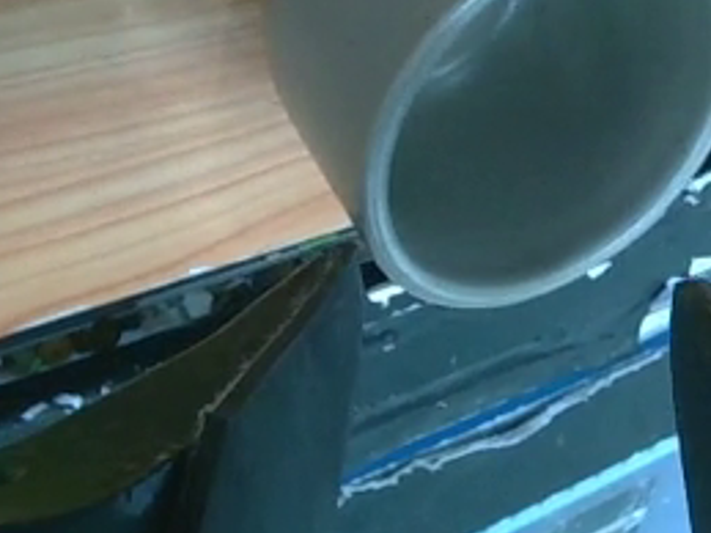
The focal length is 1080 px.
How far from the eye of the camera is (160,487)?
0.256ft

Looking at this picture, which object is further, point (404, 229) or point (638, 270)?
point (638, 270)

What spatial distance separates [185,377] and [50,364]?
12.2 centimetres

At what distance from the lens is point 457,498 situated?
315 mm

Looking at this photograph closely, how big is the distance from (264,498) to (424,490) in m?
0.21

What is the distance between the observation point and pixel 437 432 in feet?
0.95

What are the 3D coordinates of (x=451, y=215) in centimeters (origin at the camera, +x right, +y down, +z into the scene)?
(1.5, -0.8, 16.9)

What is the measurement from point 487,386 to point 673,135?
0.426 feet

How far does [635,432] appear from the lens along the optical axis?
0.34 m

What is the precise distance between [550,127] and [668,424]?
0.20 m

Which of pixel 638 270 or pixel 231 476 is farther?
pixel 638 270

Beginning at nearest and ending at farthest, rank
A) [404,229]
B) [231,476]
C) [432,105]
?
[231,476] → [404,229] → [432,105]

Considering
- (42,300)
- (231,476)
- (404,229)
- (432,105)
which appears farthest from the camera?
(42,300)

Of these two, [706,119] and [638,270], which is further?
[638,270]

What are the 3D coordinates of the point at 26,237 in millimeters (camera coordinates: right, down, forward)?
(-55, -5, 191)

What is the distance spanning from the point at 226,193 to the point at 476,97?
0.05 metres

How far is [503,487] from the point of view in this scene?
1.059ft

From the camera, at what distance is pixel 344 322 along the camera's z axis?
5.53 inches

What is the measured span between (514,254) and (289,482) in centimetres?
7.2

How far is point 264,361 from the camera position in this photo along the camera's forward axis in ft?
0.36

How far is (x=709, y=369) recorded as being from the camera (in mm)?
113

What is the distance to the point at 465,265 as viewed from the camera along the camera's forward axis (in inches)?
6.57

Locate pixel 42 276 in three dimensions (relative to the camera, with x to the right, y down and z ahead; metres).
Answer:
(-0.054, 0.001, 0.198)
